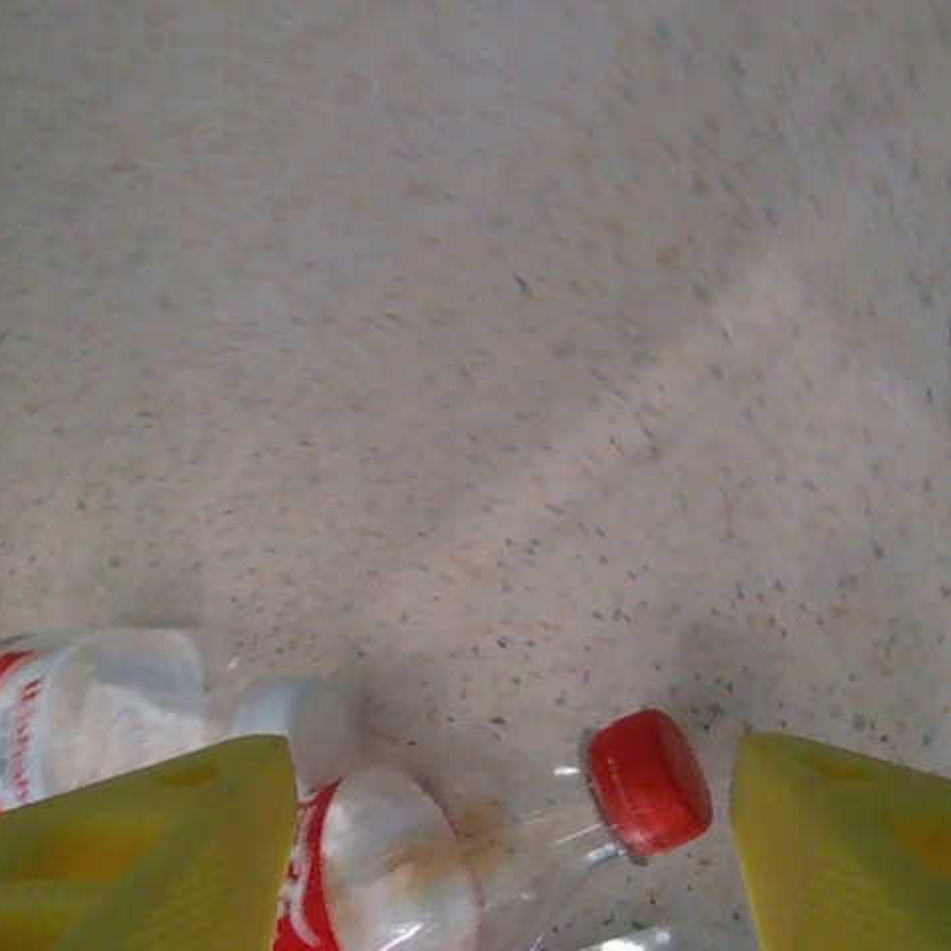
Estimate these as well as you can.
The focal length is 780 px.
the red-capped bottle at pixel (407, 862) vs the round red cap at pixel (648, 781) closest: the round red cap
